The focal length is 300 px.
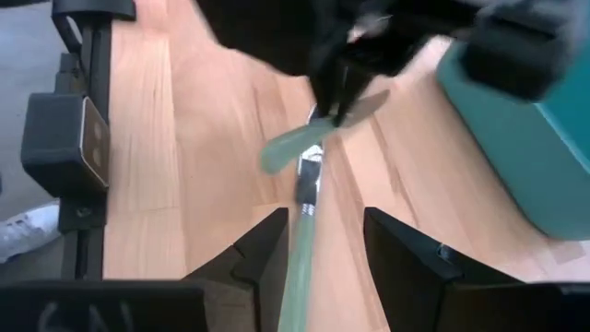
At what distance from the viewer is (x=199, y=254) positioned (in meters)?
0.183

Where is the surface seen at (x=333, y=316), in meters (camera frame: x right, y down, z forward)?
(0.023, 0.095, 0.188)

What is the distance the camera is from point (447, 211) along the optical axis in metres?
0.257

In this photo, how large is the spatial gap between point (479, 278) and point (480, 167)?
0.284 meters

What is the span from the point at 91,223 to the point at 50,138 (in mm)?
56

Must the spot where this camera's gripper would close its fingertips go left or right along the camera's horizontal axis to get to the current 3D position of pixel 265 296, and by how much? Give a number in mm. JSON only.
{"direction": "left", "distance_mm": 18}

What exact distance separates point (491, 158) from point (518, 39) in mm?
243

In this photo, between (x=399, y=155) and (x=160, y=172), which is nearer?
(x=160, y=172)

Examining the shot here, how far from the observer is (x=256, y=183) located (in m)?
0.217

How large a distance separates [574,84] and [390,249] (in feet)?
1.445

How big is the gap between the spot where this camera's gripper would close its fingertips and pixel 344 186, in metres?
0.132

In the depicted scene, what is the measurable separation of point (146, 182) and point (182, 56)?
0.120 meters

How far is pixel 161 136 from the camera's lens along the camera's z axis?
21.3cm

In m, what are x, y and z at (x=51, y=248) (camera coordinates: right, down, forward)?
(-0.137, 0.045, 0.164)

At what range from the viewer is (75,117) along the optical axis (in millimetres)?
150

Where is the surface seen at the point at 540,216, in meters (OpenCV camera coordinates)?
(0.228, 0.046, 0.275)

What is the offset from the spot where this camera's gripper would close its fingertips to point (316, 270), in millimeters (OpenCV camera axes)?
(2, 51, 90)

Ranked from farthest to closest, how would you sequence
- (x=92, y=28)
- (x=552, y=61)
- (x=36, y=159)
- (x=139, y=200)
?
1. (x=92, y=28)
2. (x=139, y=200)
3. (x=36, y=159)
4. (x=552, y=61)

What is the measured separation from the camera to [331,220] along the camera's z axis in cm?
22.0

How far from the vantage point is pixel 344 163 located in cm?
25.0

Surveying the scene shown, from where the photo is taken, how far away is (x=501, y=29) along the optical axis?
100 millimetres

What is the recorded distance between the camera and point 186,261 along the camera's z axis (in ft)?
0.588

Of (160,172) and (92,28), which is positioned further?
(92,28)

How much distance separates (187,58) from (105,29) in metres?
0.068

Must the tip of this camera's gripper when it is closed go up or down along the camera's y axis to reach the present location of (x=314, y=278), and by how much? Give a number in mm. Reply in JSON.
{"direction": "down", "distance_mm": 55}

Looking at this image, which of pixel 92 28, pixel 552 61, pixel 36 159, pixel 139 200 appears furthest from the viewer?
pixel 92 28

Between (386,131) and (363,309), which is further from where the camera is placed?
(386,131)
